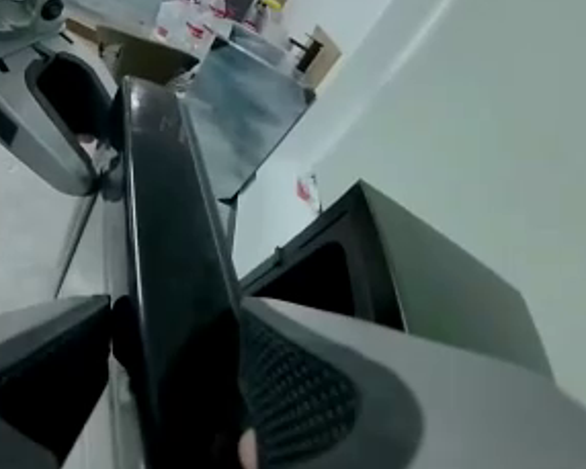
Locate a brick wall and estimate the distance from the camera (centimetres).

This image doesn't seem to have a brick wall in it.

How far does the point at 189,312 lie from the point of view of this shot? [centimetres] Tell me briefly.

The camera is 11 cm from the point at 189,312.

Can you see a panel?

yes

